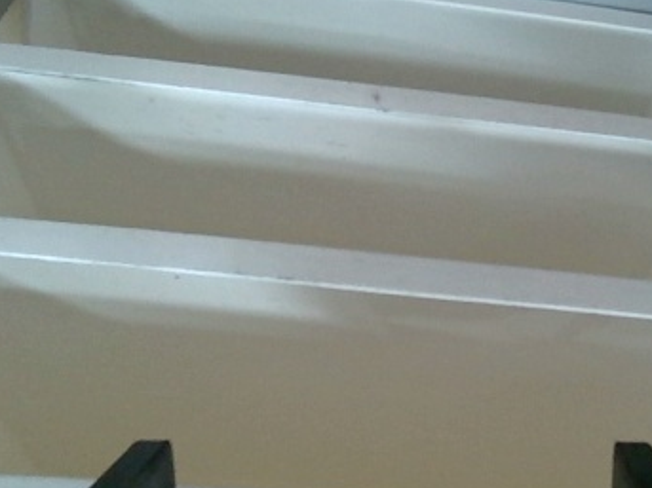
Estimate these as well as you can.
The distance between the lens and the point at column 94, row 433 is 26.6 centimeters.
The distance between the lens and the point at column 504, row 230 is 26.5 centimeters.
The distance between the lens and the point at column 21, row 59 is 24.7 centimeters.
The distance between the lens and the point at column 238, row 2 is 29.1 centimeters.
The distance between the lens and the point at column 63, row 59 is 24.9 centimeters.
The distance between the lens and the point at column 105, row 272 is 20.4 centimeters.
